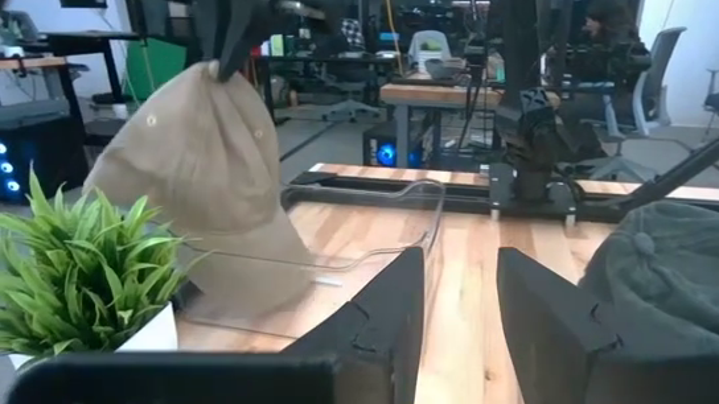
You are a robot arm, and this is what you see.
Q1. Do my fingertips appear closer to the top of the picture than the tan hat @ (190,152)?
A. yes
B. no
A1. B

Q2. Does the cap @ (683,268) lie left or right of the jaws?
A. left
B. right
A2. B

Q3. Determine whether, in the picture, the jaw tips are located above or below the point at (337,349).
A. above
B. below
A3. A

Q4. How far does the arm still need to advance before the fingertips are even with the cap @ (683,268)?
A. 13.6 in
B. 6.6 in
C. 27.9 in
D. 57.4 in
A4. B

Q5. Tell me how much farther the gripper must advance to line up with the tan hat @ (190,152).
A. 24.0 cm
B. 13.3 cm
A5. A

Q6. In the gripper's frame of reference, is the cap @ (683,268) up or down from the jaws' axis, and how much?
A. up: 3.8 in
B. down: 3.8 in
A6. B

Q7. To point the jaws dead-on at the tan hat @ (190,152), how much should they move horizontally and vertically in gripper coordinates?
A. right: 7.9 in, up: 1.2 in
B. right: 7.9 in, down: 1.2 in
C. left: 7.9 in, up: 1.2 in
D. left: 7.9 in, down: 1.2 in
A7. D

